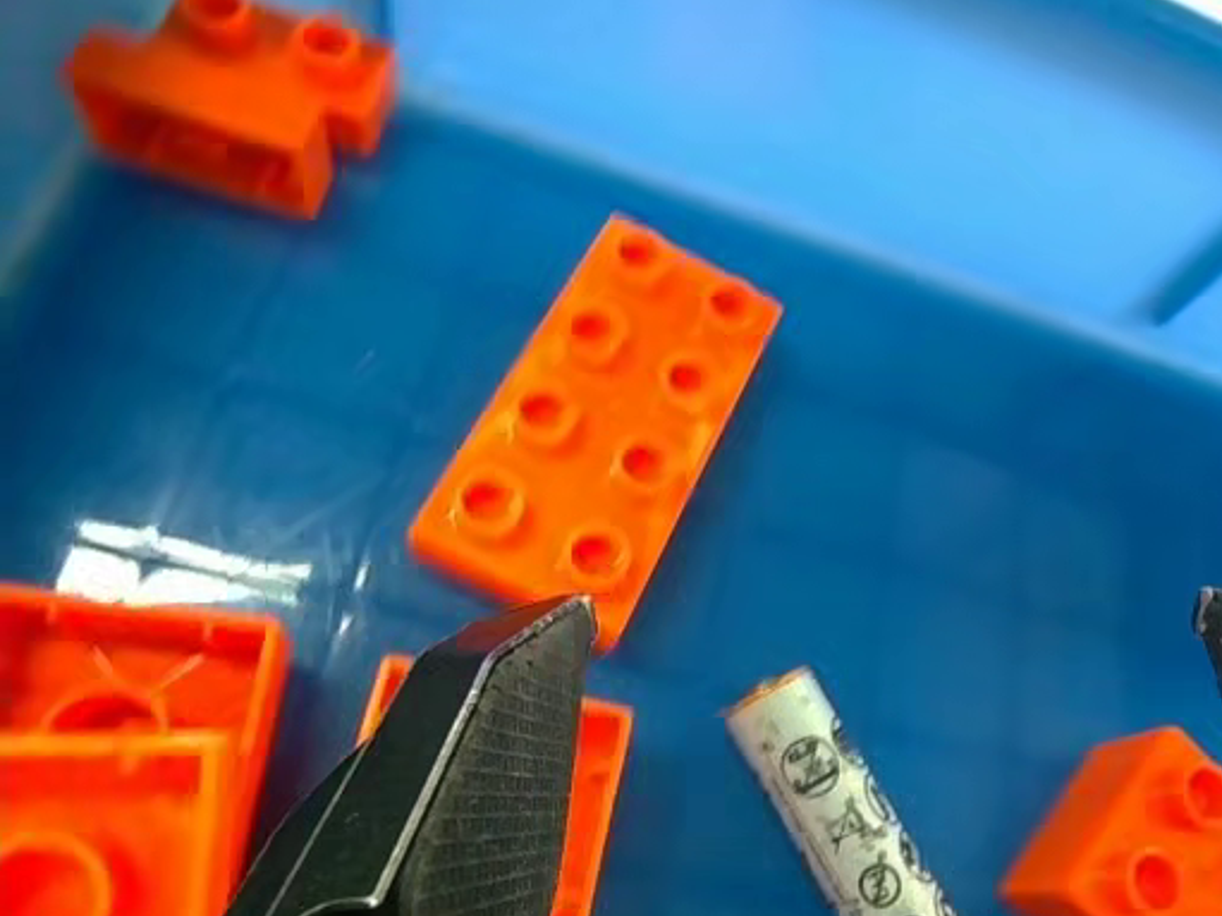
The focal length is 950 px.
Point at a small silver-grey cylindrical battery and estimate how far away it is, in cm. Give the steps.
Location: (854, 845)
Edges: (812, 874), (898, 823)
Apparent size = √((898 − 812)² + (874 − 823)²) = 100 px
Real size ≈ 1.3 cm
Depth = focal length × real size / apparent size = 950 × 1.3 / 100 = 12.3 cm
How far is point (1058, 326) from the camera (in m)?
0.178
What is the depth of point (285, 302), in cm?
13.7
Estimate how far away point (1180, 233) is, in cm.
16.0
